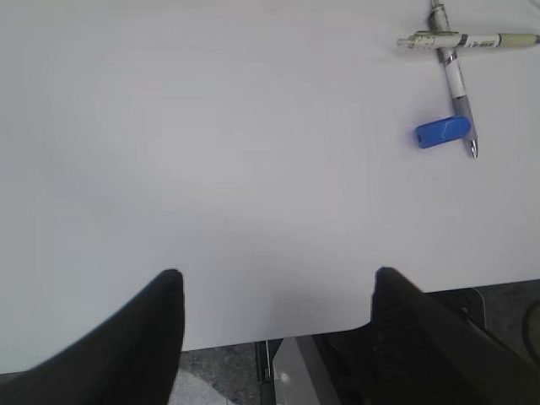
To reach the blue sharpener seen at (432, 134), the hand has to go right.
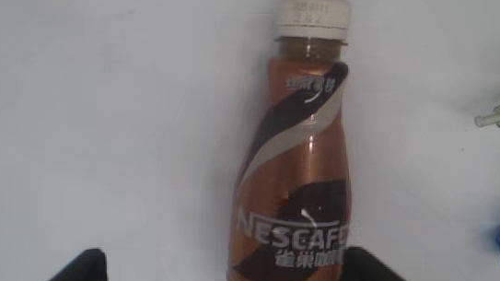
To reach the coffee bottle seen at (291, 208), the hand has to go right.
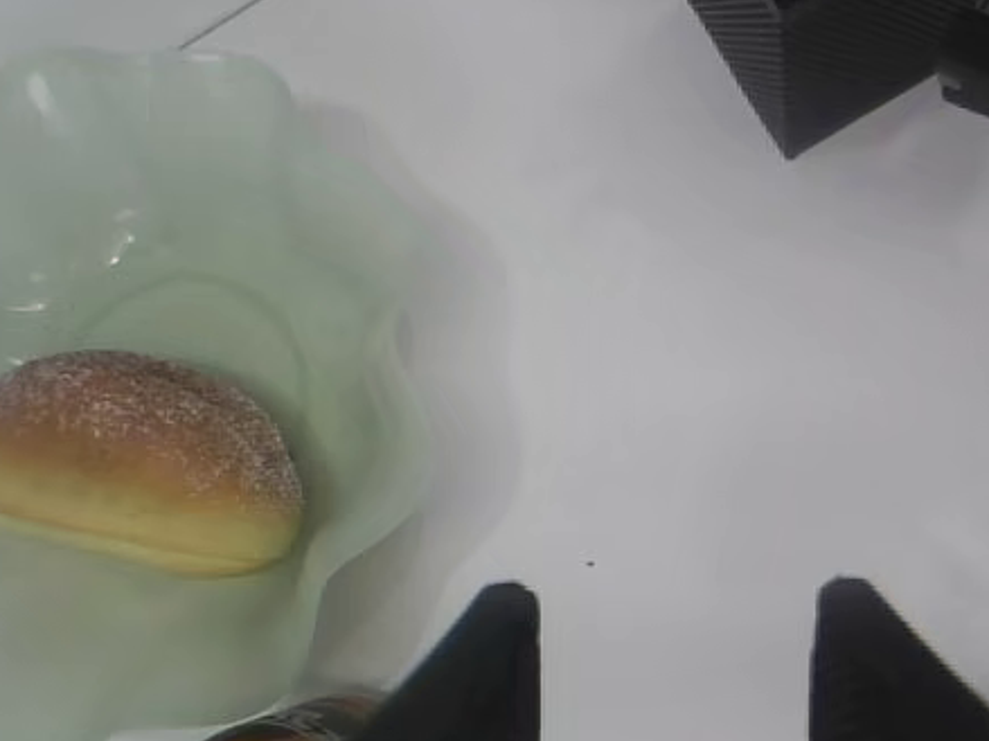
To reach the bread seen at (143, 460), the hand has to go left.
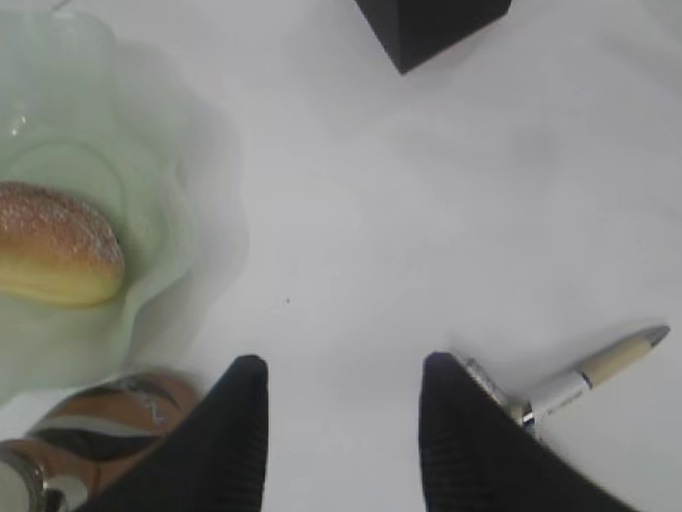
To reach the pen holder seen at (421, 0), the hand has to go right.
